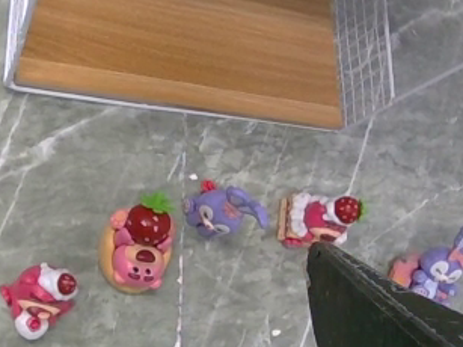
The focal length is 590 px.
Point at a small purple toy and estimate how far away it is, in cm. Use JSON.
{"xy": [216, 211], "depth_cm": 43.0}
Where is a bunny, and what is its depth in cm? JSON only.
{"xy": [438, 275], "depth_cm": 50.0}
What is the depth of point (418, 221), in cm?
55.8
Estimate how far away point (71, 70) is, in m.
0.456
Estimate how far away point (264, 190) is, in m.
0.506
